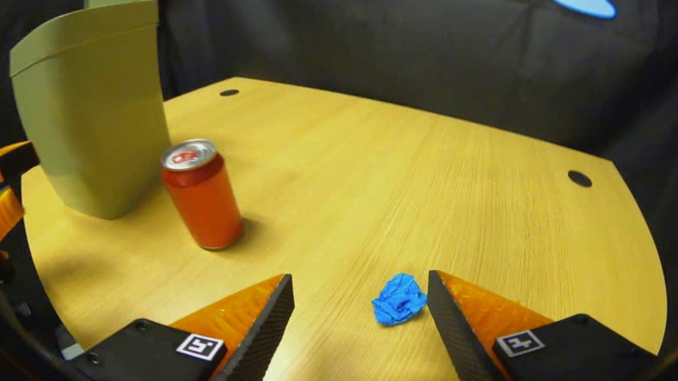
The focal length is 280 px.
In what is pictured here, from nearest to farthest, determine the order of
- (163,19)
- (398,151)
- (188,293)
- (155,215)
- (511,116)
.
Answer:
(188,293)
(155,215)
(398,151)
(511,116)
(163,19)

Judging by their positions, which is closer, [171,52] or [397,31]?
[397,31]

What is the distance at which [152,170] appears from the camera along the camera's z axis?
1.119 ft

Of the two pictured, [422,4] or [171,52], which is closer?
[422,4]

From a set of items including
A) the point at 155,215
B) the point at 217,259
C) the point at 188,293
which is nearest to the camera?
the point at 188,293

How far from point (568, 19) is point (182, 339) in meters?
0.714

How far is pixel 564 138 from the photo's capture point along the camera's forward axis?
1.601 feet

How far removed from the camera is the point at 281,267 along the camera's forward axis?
0.836ft

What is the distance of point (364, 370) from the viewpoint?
170 millimetres

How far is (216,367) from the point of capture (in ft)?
0.207

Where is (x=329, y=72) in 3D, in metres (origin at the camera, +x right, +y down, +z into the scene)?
(-0.027, -0.352, 0.688)

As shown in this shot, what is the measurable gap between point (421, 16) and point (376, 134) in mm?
324

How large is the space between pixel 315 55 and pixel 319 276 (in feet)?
2.143

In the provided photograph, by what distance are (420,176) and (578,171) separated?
359 millimetres

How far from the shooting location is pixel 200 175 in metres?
0.212

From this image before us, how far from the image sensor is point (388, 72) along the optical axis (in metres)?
0.612

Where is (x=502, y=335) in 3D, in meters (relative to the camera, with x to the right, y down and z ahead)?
(0.057, 0.061, 0.076)

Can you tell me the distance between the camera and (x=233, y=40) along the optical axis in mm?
765

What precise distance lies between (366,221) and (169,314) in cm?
23.6

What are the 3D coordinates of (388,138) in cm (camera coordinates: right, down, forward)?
(8.8, -10.4, 48.9)

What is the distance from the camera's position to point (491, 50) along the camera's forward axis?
1.501ft

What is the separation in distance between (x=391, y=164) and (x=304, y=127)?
0.658 feet

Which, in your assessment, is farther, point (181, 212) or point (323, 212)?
point (323, 212)
